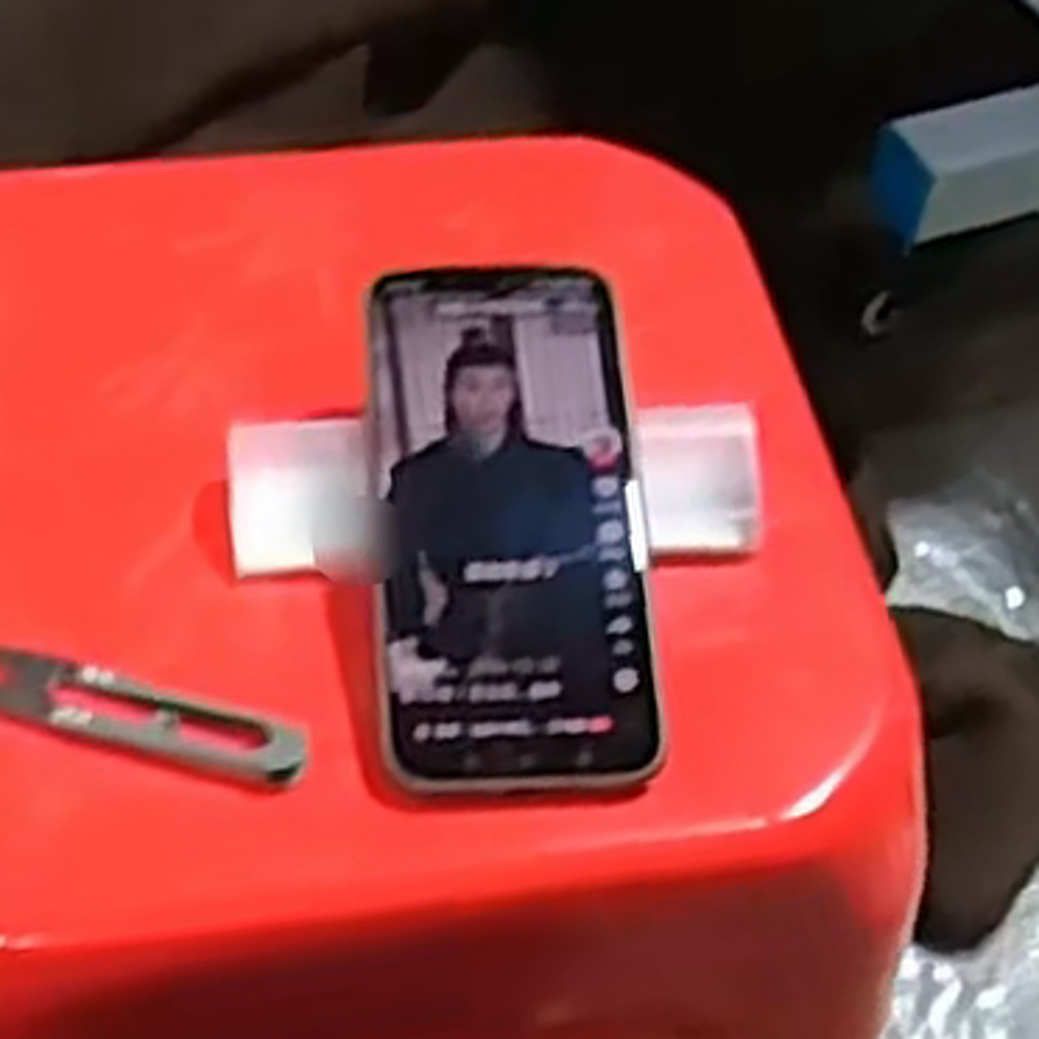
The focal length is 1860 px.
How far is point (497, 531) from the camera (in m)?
0.510
